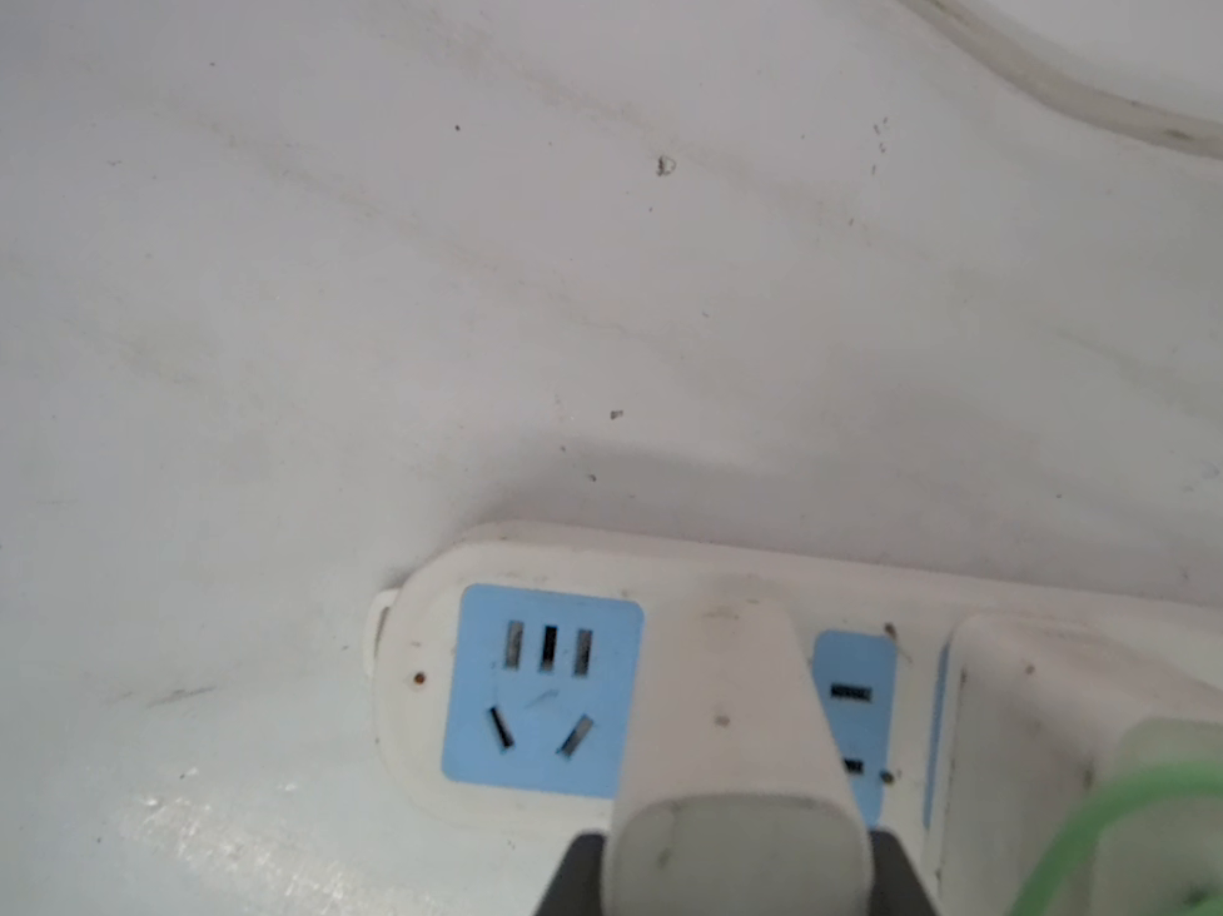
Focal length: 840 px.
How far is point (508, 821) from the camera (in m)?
0.153
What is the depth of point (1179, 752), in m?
0.109
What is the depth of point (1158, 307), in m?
0.190
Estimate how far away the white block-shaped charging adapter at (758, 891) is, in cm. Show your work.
Physical size ≈ 2.4 cm
Edges: (603, 889), (867, 893)
Size in the image = √((867 - 603)² + (893 - 889)²) = 264 px
Depth = focal length × physical size / size in the image = 840 × 2.4 / 264 = 7.6 cm
